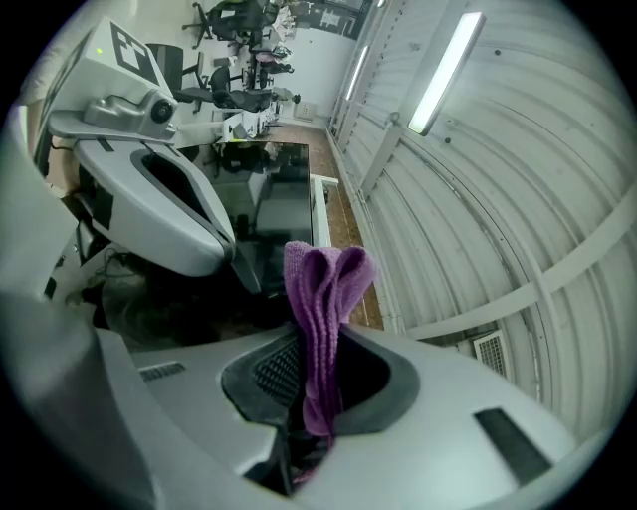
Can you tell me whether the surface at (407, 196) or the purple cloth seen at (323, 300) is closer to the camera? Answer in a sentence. In this photo, of the surface at (407, 196) and the purple cloth seen at (323, 300), the one closer to the camera is the purple cloth seen at (323, 300).
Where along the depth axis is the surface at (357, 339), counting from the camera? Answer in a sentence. The surface at (357, 339) has a depth from the camera of 2.9 inches.
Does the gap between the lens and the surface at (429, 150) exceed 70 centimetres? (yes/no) Yes
